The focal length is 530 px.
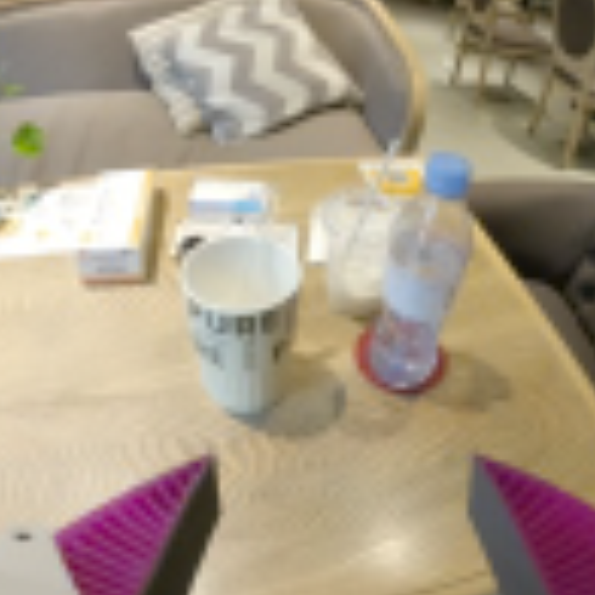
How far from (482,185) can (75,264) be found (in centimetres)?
73.5

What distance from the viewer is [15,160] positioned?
1.195m

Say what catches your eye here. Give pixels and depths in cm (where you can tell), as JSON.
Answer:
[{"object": "round wooden table", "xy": [33, 428], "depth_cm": 42.6}, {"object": "patterned cushion", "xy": [245, 57], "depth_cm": 126.1}, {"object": "white cup", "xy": [239, 318], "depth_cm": 36.4}, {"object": "clear plastic water bottle", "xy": [415, 276]}]

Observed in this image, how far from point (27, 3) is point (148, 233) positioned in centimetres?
124.8

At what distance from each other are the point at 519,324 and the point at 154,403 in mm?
386

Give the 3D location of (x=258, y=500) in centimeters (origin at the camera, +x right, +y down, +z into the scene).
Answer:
(-3.3, 15.9, 39.4)

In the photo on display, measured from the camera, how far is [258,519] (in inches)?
15.01

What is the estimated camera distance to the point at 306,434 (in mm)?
442

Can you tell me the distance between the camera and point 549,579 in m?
0.083

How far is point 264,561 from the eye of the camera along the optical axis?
1.168ft

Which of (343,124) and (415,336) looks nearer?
(415,336)

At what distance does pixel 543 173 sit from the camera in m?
2.294

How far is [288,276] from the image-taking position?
0.415 m

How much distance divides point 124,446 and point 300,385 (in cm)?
16.7

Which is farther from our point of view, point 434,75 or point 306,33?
point 434,75

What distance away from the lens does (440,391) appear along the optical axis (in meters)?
0.479

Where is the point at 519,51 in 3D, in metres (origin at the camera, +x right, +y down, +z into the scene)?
(1.258, -1.415, 2.631)

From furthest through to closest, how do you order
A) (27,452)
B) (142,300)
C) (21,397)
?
(142,300) → (21,397) → (27,452)
